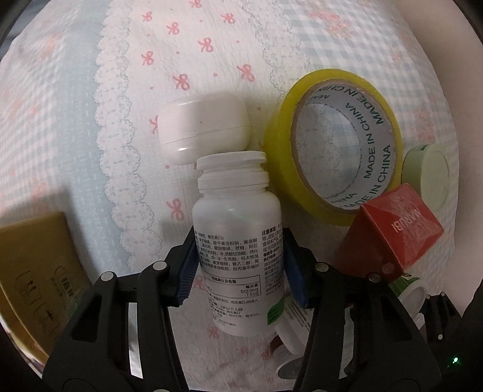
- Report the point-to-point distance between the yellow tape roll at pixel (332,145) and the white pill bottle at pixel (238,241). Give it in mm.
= 97
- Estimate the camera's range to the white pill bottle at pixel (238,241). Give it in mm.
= 79
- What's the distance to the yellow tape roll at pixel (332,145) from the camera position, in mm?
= 122
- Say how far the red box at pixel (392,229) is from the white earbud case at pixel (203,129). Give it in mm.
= 105
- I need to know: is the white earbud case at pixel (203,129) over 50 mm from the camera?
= yes
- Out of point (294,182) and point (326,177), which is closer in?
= point (294,182)
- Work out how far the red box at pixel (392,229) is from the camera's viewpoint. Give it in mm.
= 63
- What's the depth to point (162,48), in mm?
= 106
